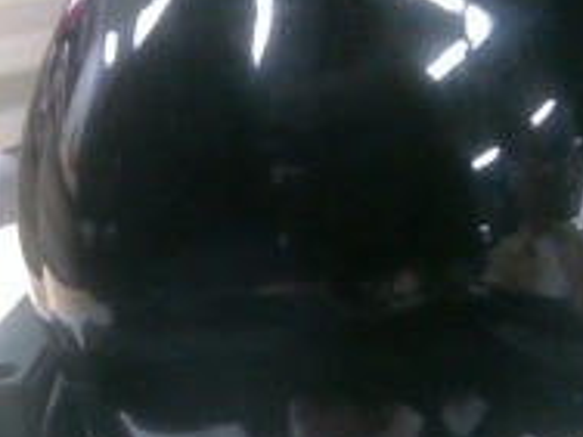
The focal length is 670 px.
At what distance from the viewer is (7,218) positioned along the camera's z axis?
159.5 cm

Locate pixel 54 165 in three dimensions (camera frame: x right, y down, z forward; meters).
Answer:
(-0.022, -0.005, 0.062)

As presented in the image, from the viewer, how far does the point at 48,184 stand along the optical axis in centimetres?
6.3

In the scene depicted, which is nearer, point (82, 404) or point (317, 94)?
point (317, 94)

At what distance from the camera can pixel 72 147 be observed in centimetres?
6.0

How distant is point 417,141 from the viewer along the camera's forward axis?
5.3 cm

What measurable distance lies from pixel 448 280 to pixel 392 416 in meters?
0.014

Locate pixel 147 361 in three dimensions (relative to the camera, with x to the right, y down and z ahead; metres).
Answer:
(-0.014, 0.014, 0.063)

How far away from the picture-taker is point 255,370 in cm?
6.0

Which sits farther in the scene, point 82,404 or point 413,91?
point 82,404

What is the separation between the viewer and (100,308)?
0.205 ft

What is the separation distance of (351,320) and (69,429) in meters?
0.045

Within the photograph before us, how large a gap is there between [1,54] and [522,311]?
1597 mm

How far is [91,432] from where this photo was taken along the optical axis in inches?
3.00

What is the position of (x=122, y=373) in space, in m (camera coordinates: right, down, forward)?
(-0.017, 0.015, 0.065)

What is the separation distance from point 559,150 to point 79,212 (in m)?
0.041

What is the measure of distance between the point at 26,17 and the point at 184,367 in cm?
161.5

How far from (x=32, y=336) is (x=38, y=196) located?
0.083 ft

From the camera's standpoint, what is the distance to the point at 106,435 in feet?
0.238

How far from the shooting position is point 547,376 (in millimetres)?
61
